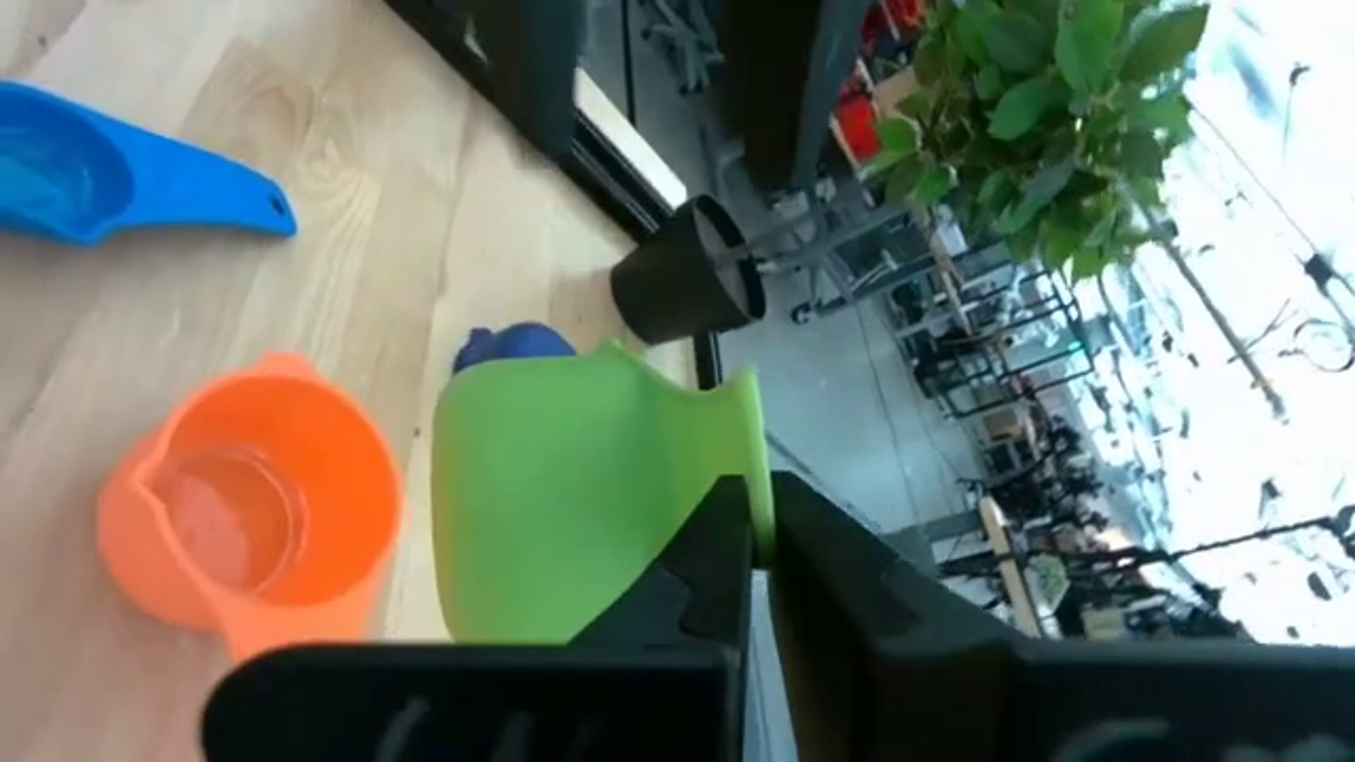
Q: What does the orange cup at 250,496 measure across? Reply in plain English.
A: The physical width of the orange cup at 250,496 comes out to 3 inches.
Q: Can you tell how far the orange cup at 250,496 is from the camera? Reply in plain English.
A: The orange cup at 250,496 sits 10 inches from the camera.
